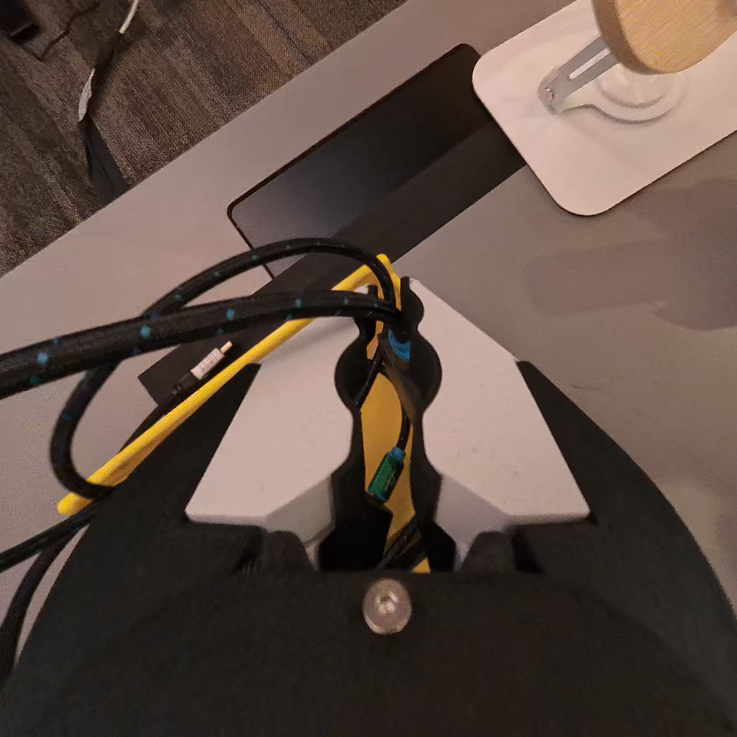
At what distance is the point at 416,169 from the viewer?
1.033 feet

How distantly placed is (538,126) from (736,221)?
174 millimetres

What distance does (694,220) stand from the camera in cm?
29.4

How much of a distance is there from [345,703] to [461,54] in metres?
0.416

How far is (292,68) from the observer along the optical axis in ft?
3.456

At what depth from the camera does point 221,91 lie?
1.068m

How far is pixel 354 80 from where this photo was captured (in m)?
0.322

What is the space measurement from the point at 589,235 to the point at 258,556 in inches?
13.20

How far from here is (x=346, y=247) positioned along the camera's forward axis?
0.476 ft

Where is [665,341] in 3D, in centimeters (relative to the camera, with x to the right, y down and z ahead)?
(22.9, -2.3, 29.4)

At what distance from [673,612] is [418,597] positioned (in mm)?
33

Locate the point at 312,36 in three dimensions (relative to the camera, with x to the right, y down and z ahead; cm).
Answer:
(-15.7, -95.0, 105.2)

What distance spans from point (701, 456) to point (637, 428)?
49 millimetres

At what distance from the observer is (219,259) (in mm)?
326

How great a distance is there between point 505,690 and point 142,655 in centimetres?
4.0

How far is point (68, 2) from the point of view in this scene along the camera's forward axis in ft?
3.638

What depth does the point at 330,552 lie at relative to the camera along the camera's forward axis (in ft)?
0.820

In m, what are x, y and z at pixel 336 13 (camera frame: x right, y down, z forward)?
(-0.092, -1.024, 1.049)
